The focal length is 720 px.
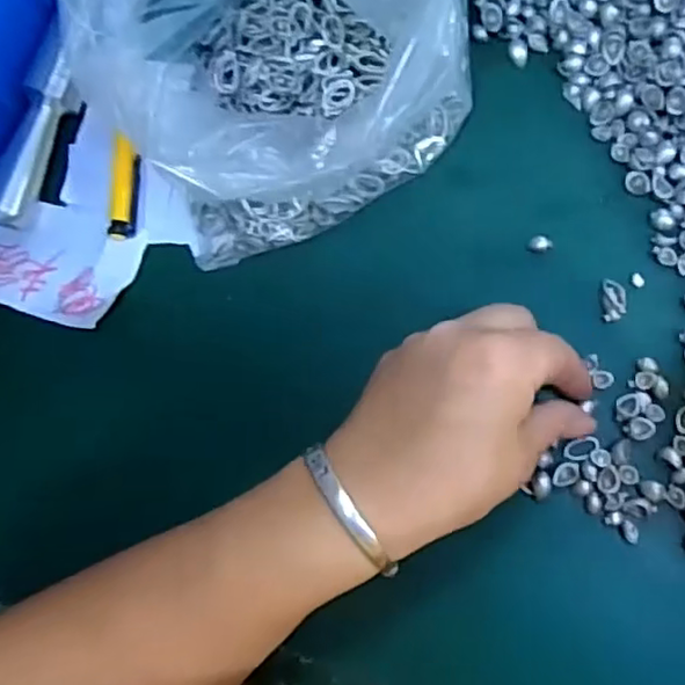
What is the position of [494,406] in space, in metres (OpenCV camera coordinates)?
(0.055, 0.023, 0.249)

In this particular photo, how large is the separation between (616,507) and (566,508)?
22 millimetres

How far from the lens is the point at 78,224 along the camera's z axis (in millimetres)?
374

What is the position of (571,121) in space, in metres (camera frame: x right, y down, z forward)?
(0.111, -0.105, 0.332)

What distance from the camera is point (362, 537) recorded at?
250 mm

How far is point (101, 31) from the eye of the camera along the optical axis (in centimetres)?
31.3

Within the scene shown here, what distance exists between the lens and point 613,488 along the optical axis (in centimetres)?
29.8

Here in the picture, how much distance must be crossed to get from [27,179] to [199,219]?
0.078m

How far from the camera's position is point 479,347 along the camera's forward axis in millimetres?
253

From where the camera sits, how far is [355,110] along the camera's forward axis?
33.1 cm

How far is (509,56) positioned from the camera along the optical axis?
0.340 metres

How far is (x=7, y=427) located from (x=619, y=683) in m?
0.303

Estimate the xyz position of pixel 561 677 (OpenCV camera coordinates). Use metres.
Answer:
(0.096, 0.147, 0.296)

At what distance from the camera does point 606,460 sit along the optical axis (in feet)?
0.981

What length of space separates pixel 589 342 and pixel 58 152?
0.263 m

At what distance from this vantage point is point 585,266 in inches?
12.56
